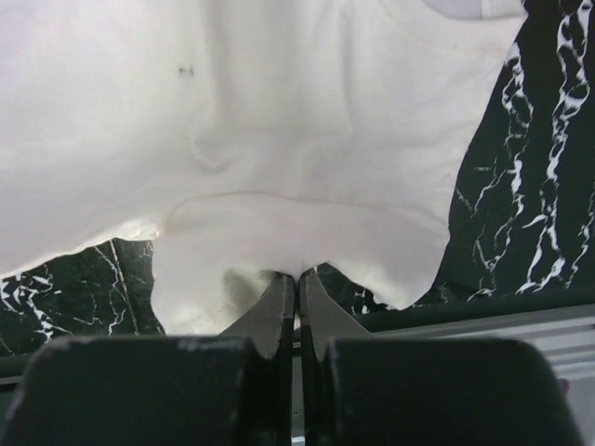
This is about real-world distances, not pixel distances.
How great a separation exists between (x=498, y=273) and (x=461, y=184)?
0.356ft

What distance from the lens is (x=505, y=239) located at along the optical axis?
1.132 feet

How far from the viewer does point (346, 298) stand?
0.35 metres

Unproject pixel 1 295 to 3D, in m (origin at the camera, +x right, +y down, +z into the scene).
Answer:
(-0.268, 0.061, 0.321)

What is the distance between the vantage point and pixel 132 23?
249 millimetres

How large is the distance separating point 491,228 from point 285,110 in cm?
21.9

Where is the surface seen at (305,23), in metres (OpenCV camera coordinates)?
(0.003, -0.146, 0.260)

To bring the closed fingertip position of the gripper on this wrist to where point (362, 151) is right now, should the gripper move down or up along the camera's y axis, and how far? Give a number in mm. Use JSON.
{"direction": "up", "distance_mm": 81}

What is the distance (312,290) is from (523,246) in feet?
1.04

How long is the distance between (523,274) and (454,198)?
0.12 meters

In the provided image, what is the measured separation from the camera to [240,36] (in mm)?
259

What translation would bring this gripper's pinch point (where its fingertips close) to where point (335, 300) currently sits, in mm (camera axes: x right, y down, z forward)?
(35, 52, 205)

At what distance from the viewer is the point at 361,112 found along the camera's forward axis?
28.7 centimetres

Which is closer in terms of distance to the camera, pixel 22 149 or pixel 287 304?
pixel 287 304

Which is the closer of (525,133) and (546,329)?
(525,133)

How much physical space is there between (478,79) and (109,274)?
0.35 metres

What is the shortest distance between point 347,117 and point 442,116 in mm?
78

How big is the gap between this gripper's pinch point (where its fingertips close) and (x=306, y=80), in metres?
0.18

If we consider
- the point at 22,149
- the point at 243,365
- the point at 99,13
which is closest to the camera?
the point at 243,365

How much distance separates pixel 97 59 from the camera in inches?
10.08

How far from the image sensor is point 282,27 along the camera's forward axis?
26.0 centimetres

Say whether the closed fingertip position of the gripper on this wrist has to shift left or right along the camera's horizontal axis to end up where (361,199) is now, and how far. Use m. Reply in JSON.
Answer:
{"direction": "right", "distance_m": 0.053}

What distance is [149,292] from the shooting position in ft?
1.09

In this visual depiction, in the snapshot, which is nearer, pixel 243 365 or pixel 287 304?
pixel 243 365

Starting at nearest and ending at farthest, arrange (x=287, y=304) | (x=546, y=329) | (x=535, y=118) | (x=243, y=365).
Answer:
(x=243, y=365)
(x=287, y=304)
(x=535, y=118)
(x=546, y=329)

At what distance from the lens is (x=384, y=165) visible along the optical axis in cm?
30.5

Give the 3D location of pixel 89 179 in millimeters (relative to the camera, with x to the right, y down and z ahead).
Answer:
(-169, -38, 288)
